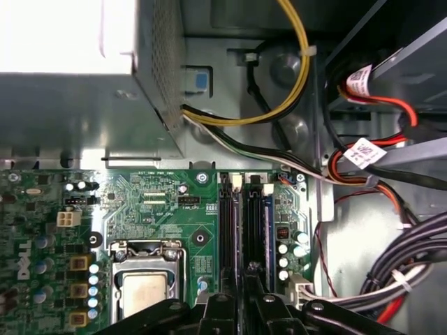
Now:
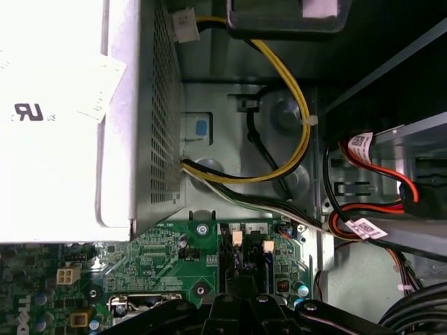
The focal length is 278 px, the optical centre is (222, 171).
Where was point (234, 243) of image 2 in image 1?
[234, 188]
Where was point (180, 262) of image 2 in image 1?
[180, 209]
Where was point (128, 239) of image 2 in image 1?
[129, 71]
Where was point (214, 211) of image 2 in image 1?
[213, 162]
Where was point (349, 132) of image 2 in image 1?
[348, 69]
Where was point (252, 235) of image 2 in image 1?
[252, 180]
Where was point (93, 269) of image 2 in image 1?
[93, 215]
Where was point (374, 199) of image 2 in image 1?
hidden
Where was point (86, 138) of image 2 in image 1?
out of view
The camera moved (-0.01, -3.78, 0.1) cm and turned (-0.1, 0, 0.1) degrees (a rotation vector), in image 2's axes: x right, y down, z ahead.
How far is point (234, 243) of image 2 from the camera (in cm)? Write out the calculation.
Match in image 1: (234, 188)
Lens distortion: small
Corrected for the turn = (234, 188) rotated by (0.1, 0, -0.1) degrees = (234, 187)
Disparity in y = 187 - 243 = -56 px
Pixels from centre = 187 - 171 = 16 px
Depth = (focal length · move down - pixels from centre · move ahead) / disparity = (278 · (-3.78) - 16 · 0.1) / (-56) = (-1050.84 - 1.6) / (-56) = -1052.44 / (-56) = 18.8 cm
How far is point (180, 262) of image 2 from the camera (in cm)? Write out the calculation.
Match in image 1: (180, 209)
Lens distortion: small
Corrected for the turn = (180, 209) rotated by (0.1, 0, -0.1) degrees = (180, 209)
Disparity in y = 209 - 262 = -53 px
Pixels from centre = 209 - 171 = 38 px
Depth = (focal length · move down - pixels from centre · move ahead) / disparity = (278 · (-3.78) - 38 · 0.1) / (-53) = (-1050.84 - 3.8) / (-53) = -1054.64 / (-53) = 19.9 cm
